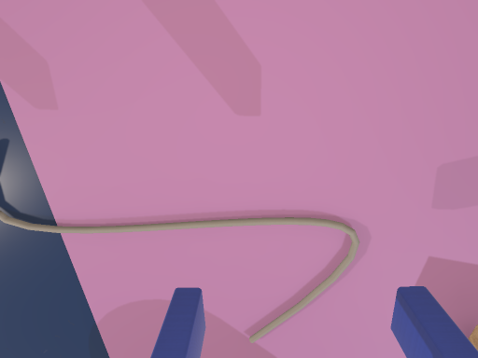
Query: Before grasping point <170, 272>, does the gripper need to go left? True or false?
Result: True
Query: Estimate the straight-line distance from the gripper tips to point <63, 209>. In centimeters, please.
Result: Around 12.5 cm
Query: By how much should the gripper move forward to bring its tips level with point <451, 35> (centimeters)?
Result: Around 4.2 cm
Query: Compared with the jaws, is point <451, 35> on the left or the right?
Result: Right
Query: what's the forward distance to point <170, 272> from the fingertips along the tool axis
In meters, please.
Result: Around 0.051 m
